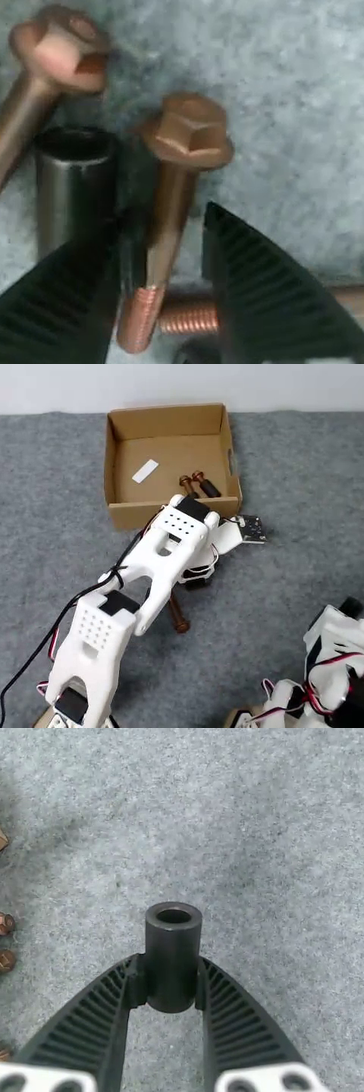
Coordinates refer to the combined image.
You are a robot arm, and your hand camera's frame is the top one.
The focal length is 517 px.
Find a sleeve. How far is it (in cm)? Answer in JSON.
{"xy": [76, 185], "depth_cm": 10.7}
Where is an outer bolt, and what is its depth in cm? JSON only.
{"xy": [12, 156], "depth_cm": 11.1}
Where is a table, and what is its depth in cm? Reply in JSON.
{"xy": [355, 30], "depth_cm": 11.2}
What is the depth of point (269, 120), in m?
0.120
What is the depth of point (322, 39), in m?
0.113
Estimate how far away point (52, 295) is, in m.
0.096
